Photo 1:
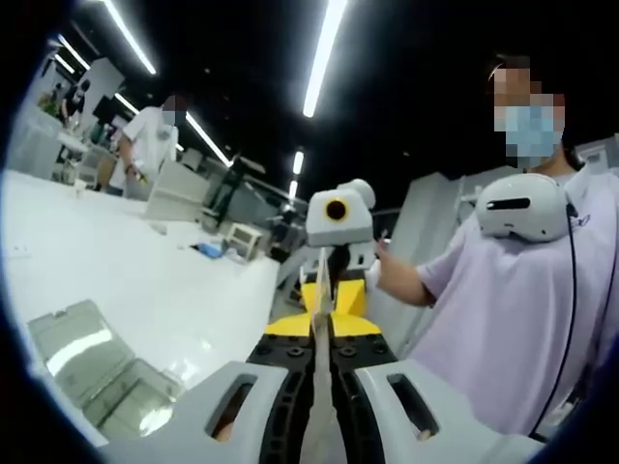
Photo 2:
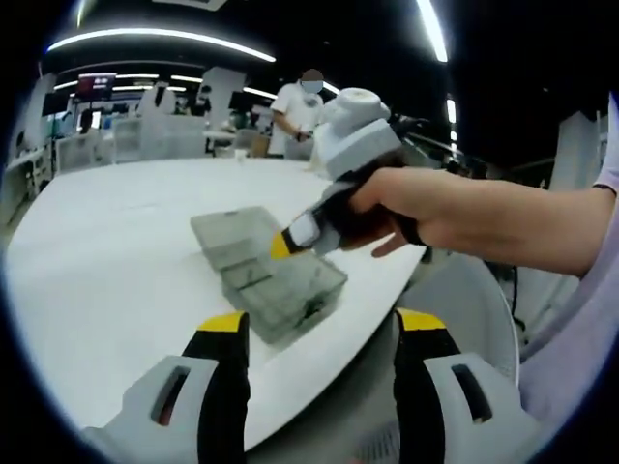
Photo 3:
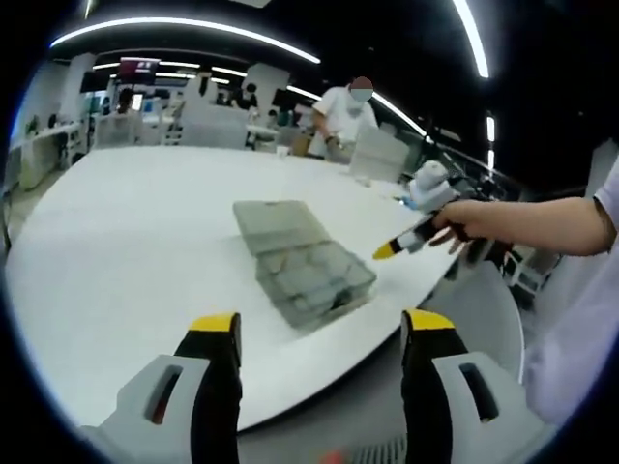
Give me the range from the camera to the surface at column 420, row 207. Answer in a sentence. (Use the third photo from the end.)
It's about 2.7 metres away.
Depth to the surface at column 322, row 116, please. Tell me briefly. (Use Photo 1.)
Close to 2.9 metres.
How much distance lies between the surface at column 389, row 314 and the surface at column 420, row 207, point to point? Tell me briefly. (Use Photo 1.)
Around 1.6 metres.
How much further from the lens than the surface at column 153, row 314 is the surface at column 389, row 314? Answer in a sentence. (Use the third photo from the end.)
That's about 2.0 metres.
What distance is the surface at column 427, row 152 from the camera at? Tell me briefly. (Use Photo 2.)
Maybe 4.5 metres.
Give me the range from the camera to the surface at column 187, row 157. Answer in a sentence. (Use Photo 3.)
It's roughly 0.8 metres from the lens.
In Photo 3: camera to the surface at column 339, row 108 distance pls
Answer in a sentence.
Its depth is about 1.6 metres.
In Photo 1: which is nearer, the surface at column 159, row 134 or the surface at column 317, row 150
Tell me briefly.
Should be the surface at column 159, row 134.
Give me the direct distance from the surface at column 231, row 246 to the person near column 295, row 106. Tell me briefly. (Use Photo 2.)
1.5 metres or so.
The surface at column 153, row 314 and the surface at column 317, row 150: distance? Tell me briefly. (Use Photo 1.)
About 4.0 metres apart.
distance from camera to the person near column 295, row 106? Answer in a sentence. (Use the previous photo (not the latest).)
It's about 1.5 metres away.
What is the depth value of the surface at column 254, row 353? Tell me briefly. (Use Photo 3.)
About 0.2 metres.
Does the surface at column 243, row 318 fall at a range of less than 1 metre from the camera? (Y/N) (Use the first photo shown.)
Y.
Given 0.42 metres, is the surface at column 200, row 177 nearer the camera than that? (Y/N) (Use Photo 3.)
N.
